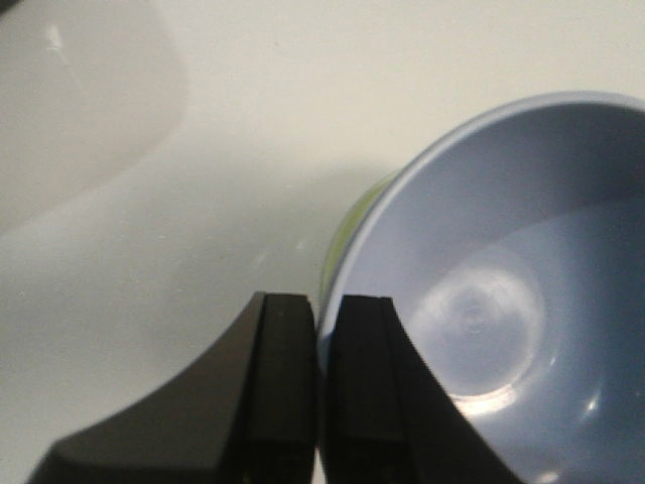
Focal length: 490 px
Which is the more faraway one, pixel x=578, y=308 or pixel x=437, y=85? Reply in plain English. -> Of pixel x=578, y=308 and pixel x=437, y=85, the one with the larger depth is pixel x=437, y=85.
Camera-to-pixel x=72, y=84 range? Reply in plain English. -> The estimated depth of pixel x=72, y=84 from the camera is 0.265 meters.
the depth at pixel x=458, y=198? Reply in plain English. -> Pixel x=458, y=198 appears at a camera distance of 0.145 meters.
